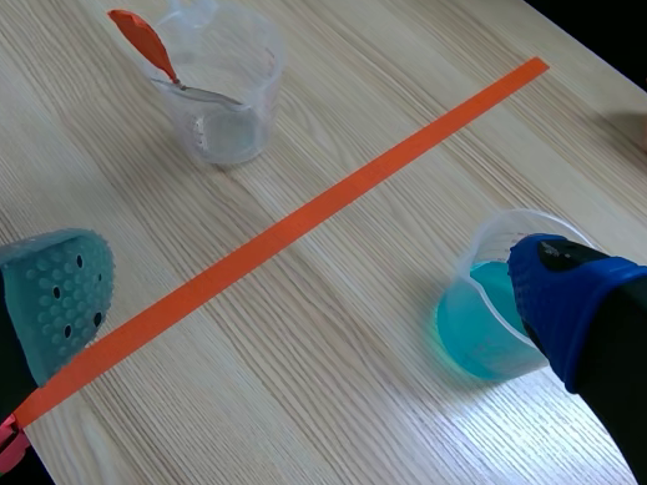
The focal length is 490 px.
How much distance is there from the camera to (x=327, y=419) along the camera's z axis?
0.313 metres

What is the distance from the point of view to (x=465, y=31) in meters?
0.498

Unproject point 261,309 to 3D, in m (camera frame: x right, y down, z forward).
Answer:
(-0.043, 0.047, 0.343)

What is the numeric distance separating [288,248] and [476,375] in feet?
0.527

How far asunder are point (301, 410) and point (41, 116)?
0.310 m

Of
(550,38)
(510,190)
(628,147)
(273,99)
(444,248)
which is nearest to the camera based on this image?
(273,99)

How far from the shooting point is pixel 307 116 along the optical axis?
1.404ft

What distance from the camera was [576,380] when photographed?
0.092m

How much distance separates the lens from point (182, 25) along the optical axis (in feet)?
1.163

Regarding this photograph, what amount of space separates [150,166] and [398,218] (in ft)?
0.652

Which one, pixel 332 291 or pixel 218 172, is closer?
pixel 332 291

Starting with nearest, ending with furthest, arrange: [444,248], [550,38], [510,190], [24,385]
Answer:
[24,385], [444,248], [510,190], [550,38]

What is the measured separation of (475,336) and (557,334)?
19.7 cm

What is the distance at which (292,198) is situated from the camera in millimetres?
387

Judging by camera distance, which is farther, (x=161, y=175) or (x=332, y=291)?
(x=161, y=175)

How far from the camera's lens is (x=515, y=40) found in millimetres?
500

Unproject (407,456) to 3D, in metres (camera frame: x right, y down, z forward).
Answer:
(0.053, 0.136, 0.306)

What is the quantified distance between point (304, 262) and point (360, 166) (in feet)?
0.330

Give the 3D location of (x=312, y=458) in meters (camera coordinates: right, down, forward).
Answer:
(-0.007, 0.133, 0.301)

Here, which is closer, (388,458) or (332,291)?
(388,458)

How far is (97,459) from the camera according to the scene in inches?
11.53

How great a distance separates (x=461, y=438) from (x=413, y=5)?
0.429 meters

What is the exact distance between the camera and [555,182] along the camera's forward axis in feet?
1.372
